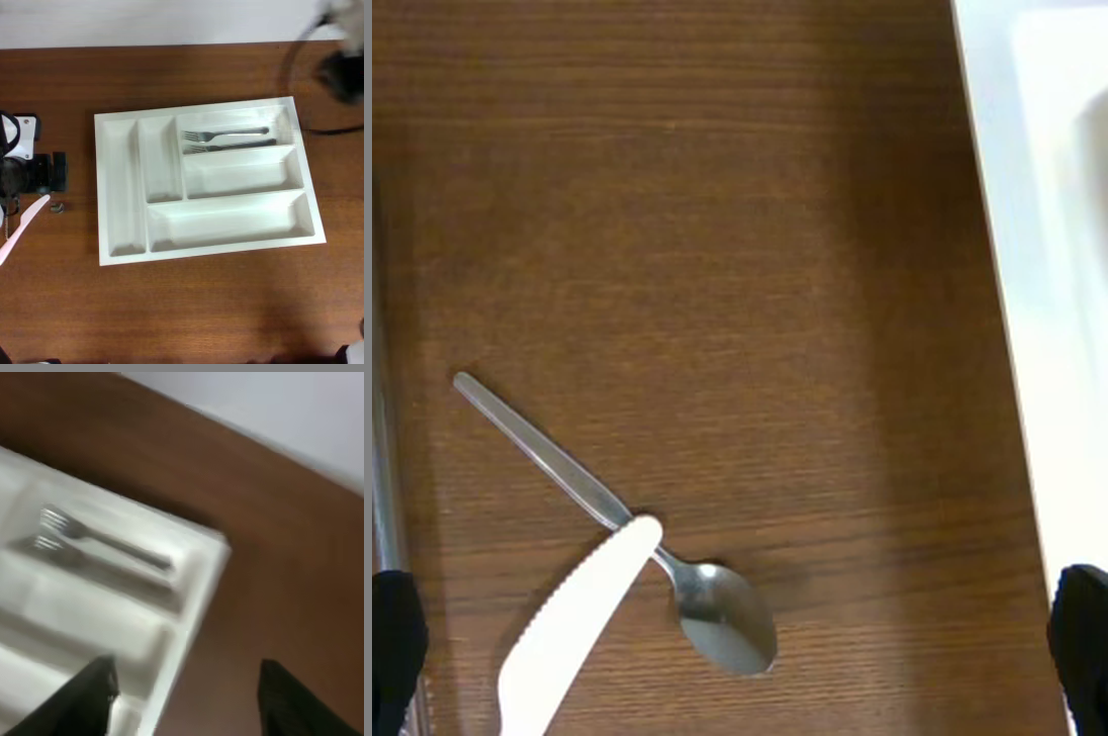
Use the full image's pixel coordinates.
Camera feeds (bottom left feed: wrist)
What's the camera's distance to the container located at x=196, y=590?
It's roughly 40.5 centimetres from the lens.
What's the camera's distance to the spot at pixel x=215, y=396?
It's roughly 47.8 centimetres from the lens.
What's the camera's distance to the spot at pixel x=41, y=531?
It's roughly 43.8 centimetres from the lens.
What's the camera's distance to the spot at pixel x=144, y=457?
It's roughly 49.2 centimetres from the lens.
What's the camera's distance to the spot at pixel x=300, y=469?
It's roughly 50.4 centimetres from the lens.
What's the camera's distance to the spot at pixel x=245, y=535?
It's roughly 47.2 centimetres from the lens.
